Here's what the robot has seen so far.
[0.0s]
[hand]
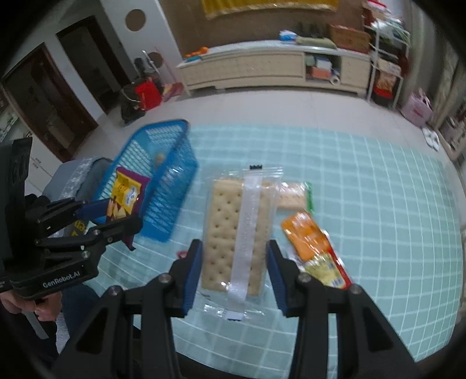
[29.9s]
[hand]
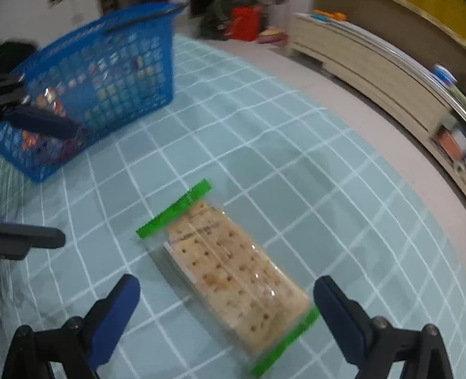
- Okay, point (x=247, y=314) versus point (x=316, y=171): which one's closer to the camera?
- point (x=247, y=314)
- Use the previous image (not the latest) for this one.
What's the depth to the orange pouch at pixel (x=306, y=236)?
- 11.3 inches
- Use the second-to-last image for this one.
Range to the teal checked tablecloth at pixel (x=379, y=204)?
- 11.0 inches
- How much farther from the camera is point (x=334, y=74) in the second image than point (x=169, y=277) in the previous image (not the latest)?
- 43.2 inches
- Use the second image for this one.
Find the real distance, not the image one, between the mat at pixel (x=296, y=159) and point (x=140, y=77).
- 7.3 inches
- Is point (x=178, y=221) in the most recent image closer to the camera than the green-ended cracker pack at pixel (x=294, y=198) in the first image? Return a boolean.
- true
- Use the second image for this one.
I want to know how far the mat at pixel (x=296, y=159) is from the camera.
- 8.1 inches
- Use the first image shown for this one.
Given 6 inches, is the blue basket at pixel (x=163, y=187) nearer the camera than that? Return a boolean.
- false
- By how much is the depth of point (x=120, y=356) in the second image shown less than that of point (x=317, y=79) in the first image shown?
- 41.2 inches
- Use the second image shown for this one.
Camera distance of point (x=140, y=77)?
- 7.7 inches
